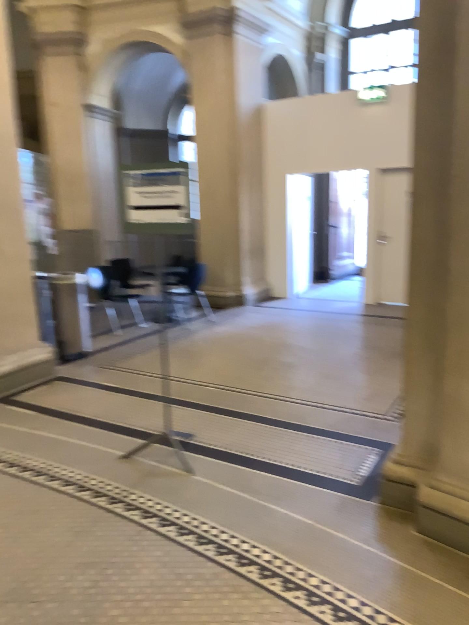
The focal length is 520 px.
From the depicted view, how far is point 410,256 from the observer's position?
8.20 ft

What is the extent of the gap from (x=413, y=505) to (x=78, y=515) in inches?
66.4

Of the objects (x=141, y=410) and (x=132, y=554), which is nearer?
(x=132, y=554)

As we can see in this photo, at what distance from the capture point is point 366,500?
2764mm

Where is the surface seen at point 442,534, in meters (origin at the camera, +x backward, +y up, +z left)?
(-2.38, -1.04, -0.95)

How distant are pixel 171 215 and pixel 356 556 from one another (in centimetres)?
202

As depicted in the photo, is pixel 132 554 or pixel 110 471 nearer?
pixel 132 554

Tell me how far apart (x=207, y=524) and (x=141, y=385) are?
2172 millimetres

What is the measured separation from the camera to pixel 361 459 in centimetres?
319

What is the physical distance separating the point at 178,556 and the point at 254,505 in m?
0.53

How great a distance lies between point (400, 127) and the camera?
2453mm

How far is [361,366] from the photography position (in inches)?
191

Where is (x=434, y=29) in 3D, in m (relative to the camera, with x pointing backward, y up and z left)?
(-2.23, 1.18, -0.86)

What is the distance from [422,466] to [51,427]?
8.41 feet

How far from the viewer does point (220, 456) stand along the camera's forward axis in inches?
129

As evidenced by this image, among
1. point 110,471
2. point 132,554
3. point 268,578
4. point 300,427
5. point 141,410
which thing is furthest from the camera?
point 141,410

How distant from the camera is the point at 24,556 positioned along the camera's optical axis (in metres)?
2.40

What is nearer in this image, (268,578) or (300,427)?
(268,578)

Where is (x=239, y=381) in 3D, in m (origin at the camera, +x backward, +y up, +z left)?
(-4.68, -0.67, -0.05)

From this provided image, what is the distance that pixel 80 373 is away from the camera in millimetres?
4945

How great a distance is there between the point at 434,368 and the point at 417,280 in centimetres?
44

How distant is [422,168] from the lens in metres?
2.41

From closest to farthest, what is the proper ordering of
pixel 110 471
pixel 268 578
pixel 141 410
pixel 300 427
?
pixel 268 578 → pixel 110 471 → pixel 300 427 → pixel 141 410
